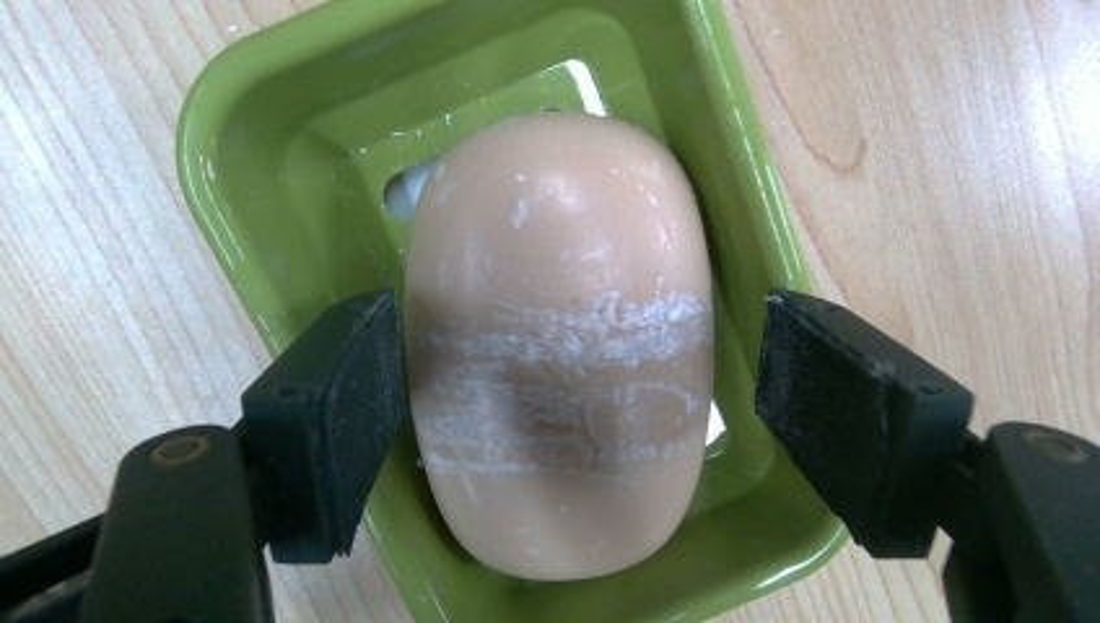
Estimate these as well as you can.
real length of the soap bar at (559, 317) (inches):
3.2
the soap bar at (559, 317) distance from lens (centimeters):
8.1
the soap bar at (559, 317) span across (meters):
0.047
